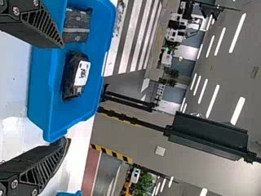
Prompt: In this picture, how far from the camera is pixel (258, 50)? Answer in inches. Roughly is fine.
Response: 161 inches.

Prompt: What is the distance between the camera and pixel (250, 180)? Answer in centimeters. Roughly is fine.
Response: 239 centimeters.

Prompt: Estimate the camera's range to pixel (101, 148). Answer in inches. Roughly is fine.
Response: 114 inches.

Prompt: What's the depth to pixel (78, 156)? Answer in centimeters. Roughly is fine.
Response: 72 centimeters.

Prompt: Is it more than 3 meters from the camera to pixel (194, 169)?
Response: No.

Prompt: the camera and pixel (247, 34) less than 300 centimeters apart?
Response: No.

